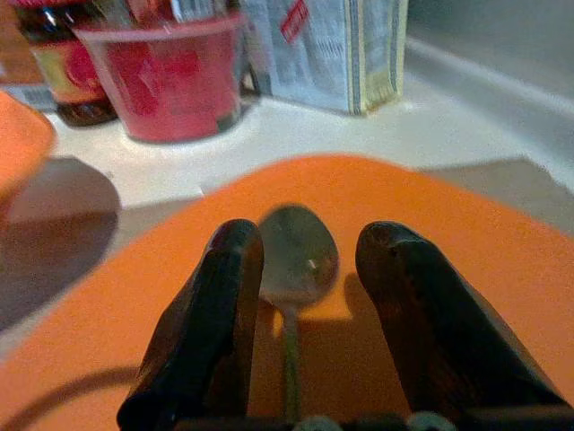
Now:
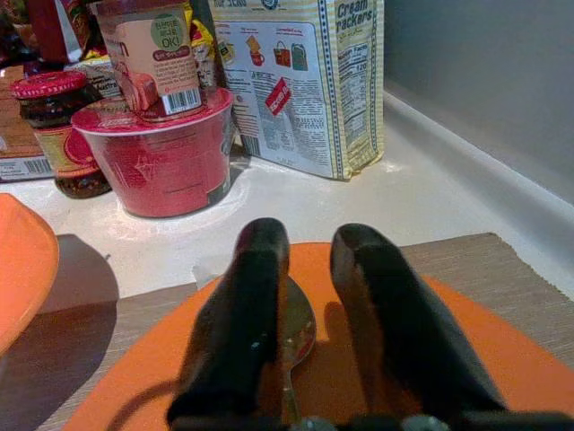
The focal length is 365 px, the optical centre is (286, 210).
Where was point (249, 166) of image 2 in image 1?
[260, 103]
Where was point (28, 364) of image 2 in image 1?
[21, 259]
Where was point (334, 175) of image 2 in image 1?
[351, 109]
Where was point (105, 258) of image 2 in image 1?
[106, 176]
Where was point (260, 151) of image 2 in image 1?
[272, 88]
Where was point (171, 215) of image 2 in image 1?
[177, 141]
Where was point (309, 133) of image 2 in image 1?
[326, 60]
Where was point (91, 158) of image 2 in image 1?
[94, 80]
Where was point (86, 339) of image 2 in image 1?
[84, 241]
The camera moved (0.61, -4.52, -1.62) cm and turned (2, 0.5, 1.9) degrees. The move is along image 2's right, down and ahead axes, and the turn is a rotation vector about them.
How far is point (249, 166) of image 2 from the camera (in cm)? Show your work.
In image 1: (260, 103)
Lens distortion: small
With the camera's turn undone = (260, 103) rotated by (-2, -0.5, -1.9) degrees = (254, 118)
Parallax in y = 118 − 166 = -48 px
Pixels from centre = 118 − 210 = -92 px
Depth = (focal length × move down − pixels from centre × move ahead) ÷ parallax = (365 × (-4.52) − (-92) × (-1.62)) ÷ (-48) = (-1649.8 − 149.04) ÷ (-48) = -1798.84 ÷ (-48) = 37.5 cm
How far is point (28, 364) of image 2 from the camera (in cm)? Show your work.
In image 1: (21, 259)
Lens distortion: small
With the camera's turn undone = (21, 259) rotated by (-2, -0.5, -1.9) degrees = (17, 281)
Parallax in y = 281 − 364 = -83 px
Pixels from centre = 281 − 210 = 71 px
Depth = (focal length × move down − pixels from centre × move ahead) ÷ parallax = (365 × (-4.52) − 71 × (-1.62)) ÷ (-83) = (-1649.8 − (-115.02)) ÷ (-83) = -1534.78 ÷ (-83) = 18.5 cm
